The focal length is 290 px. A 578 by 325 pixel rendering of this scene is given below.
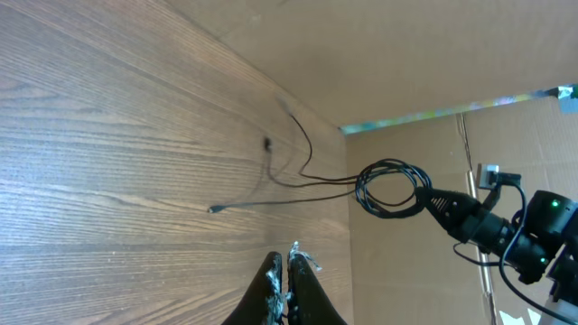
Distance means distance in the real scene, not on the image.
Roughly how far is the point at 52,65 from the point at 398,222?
3.443 feet

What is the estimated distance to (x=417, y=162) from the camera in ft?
3.544

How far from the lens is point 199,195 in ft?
1.838

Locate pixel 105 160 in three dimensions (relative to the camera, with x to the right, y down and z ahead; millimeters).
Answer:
(-269, -4, 425)

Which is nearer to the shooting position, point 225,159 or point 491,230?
point 491,230

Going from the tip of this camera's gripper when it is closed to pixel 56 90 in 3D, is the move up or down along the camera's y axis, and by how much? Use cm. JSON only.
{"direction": "up", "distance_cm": 12.9}

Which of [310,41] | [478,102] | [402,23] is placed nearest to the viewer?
[402,23]

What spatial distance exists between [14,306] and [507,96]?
1242mm

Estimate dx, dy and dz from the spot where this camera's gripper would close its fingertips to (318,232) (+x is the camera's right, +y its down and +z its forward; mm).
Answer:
(92, 189, 846)

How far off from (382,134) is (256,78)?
2.038ft

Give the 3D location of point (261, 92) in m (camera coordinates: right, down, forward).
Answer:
(-0.076, -0.188, 0.782)

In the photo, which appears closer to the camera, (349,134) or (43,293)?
(43,293)

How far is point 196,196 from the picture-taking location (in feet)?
1.817

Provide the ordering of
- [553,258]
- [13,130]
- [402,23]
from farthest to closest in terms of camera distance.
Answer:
[402,23] > [553,258] > [13,130]

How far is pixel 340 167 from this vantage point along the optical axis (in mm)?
1164

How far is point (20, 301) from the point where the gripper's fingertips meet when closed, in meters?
0.400

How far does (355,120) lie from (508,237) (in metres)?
0.740

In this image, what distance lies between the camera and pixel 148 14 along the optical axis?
0.520 m

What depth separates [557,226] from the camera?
42.6 centimetres

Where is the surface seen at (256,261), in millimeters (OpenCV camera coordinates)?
(-76, 226, 672)

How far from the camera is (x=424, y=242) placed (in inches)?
39.83

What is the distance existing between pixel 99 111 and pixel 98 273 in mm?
230

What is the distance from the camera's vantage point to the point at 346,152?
1.244 m

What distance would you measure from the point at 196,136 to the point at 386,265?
0.840m

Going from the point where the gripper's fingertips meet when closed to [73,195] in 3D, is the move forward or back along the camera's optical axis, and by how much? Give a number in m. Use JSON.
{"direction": "forward", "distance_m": 0.289}

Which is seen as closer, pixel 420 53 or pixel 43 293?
pixel 43 293

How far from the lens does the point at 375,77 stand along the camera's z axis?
83.1 cm
